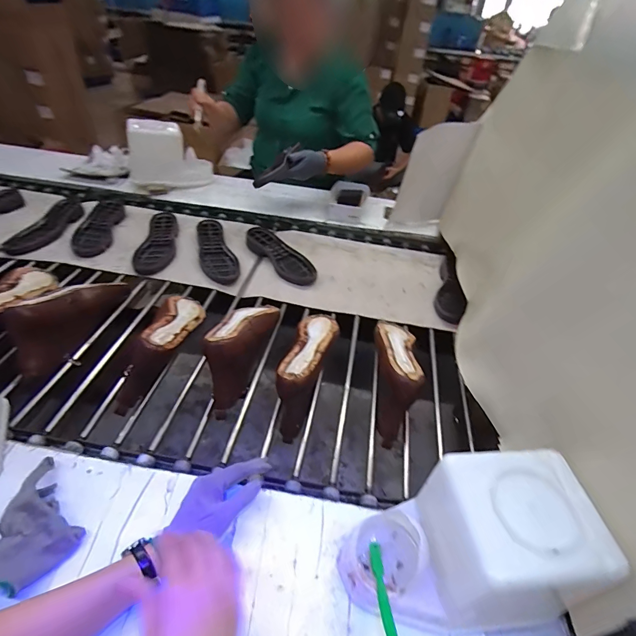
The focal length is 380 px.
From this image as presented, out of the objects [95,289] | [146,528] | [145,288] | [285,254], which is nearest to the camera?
[146,528]

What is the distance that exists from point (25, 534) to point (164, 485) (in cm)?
15.3

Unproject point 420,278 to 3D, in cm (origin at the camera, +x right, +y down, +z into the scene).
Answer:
(27.7, -10.7, 102.5)

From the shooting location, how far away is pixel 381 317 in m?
0.903

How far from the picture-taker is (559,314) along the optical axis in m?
0.613

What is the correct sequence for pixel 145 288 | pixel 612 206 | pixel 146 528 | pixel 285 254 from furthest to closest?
pixel 285 254, pixel 145 288, pixel 612 206, pixel 146 528

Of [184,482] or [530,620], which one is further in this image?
[184,482]

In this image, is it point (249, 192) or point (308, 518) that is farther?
point (249, 192)

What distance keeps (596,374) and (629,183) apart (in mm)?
288

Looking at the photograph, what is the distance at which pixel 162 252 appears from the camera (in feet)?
3.231

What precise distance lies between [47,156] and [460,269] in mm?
1446

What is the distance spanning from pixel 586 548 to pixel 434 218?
3.430ft

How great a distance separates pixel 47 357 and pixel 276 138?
1.011m

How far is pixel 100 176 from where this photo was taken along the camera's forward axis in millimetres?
1216

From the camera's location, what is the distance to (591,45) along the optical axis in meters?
0.588

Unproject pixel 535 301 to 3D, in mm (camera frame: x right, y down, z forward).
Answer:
(355, -27, 619)

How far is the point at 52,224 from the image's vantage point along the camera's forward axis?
105.8cm

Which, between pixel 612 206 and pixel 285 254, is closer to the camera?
pixel 612 206

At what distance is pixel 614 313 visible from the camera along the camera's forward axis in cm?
59.1

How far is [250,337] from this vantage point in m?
0.704

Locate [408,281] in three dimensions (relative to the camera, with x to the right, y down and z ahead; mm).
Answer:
(242, -96, 1011)

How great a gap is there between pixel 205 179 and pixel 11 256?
0.595 meters

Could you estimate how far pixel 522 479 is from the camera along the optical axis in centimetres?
40.6
